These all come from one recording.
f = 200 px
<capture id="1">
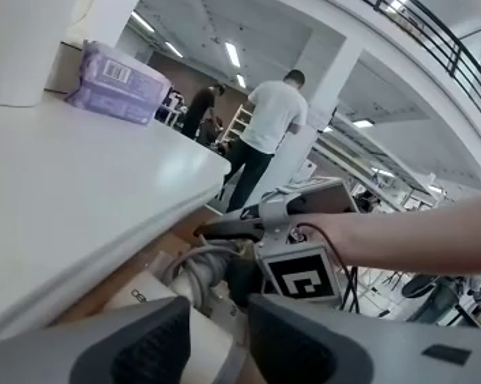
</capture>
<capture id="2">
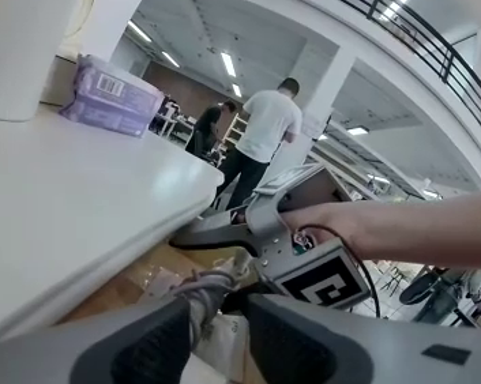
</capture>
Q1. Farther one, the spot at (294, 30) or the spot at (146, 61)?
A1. That would be the spot at (146, 61).

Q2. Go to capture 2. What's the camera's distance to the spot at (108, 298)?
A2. 0.6 ft.

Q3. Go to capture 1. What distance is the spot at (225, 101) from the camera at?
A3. It's about 14.2 ft away.

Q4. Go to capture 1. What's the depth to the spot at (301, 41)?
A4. The camera is 8.6 ft from the spot at (301, 41).

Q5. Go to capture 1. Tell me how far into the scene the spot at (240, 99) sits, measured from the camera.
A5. It's 14.1 ft away.

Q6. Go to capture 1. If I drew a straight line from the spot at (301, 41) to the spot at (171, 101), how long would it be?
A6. Close to 10.7 ft.

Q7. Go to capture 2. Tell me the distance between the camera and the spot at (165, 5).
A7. Estimated at 8.7 ft.

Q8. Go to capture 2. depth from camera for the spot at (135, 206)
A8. Somewhere near 0.5 ft.

